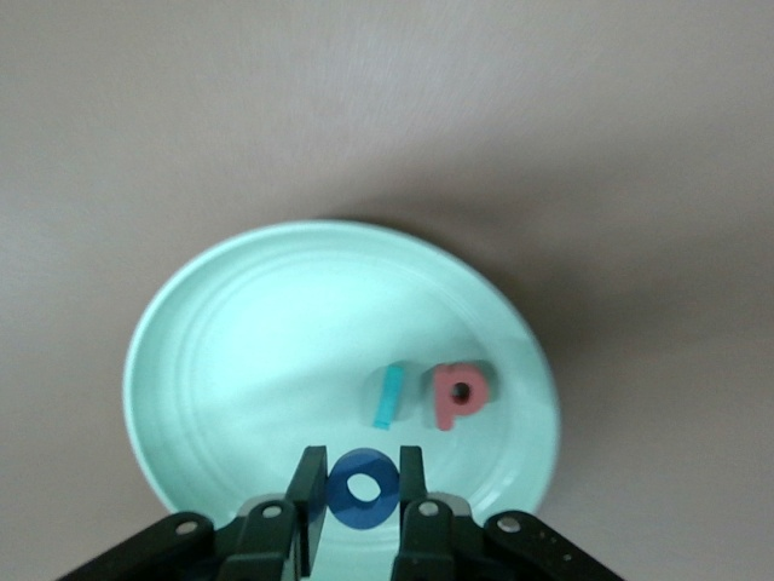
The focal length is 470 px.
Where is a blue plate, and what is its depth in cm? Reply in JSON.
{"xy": [261, 351], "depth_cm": 22.1}
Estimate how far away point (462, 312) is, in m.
0.201
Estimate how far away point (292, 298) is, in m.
0.210
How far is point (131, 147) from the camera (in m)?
0.203
